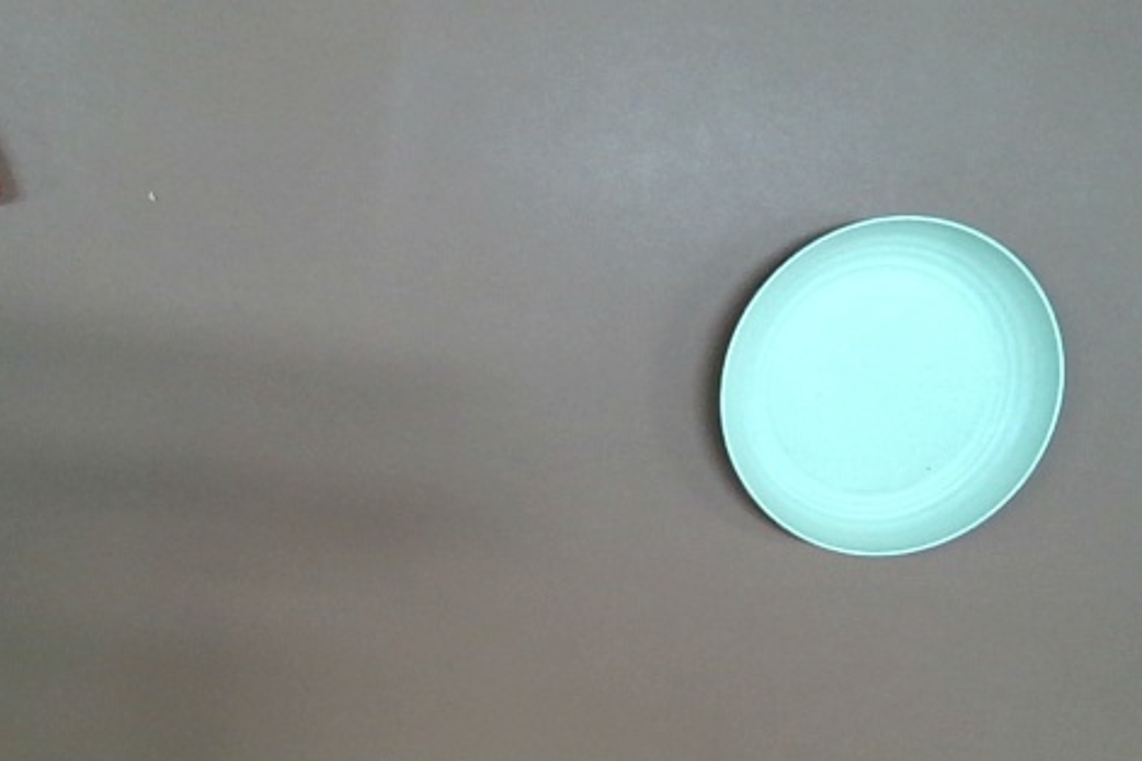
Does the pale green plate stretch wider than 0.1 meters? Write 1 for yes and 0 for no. 1
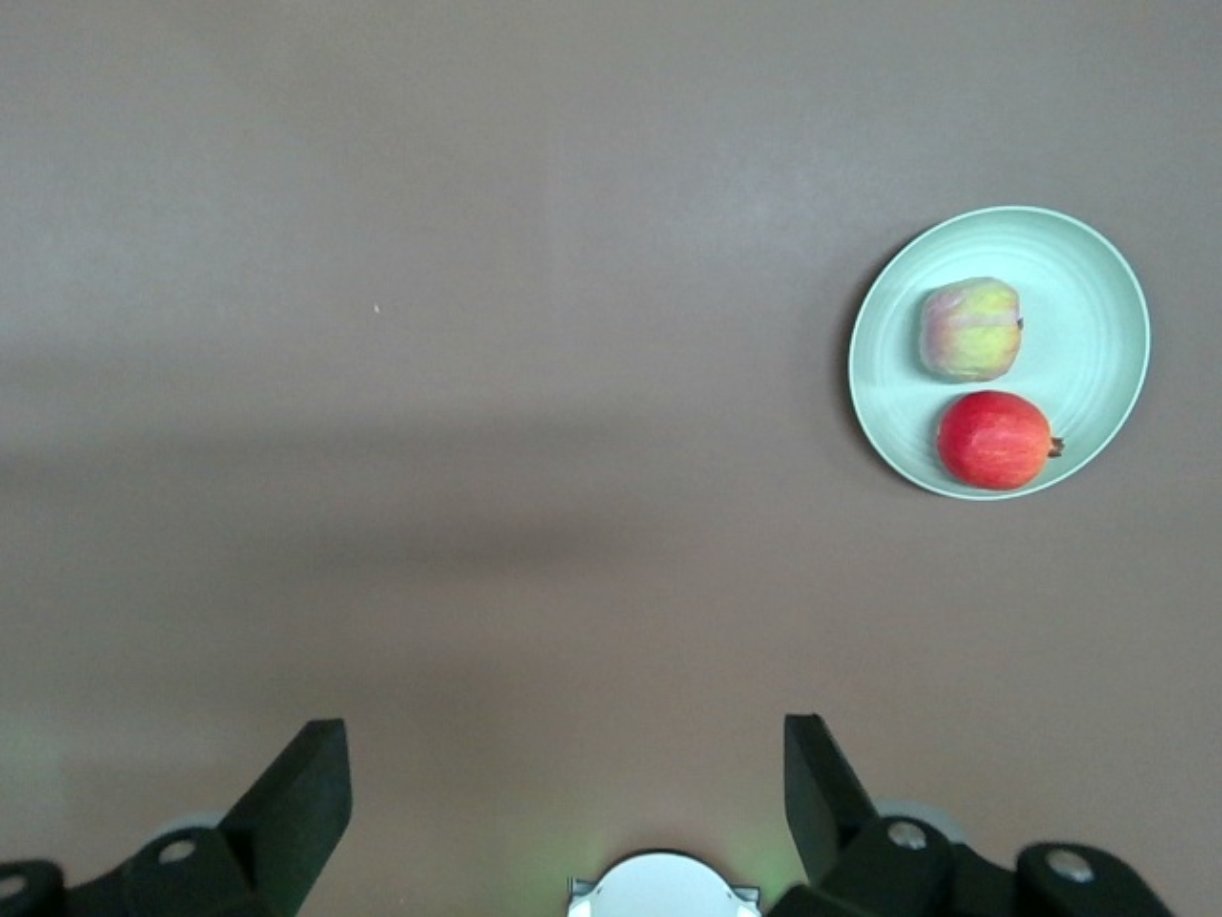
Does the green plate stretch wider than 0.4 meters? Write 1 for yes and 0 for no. 0
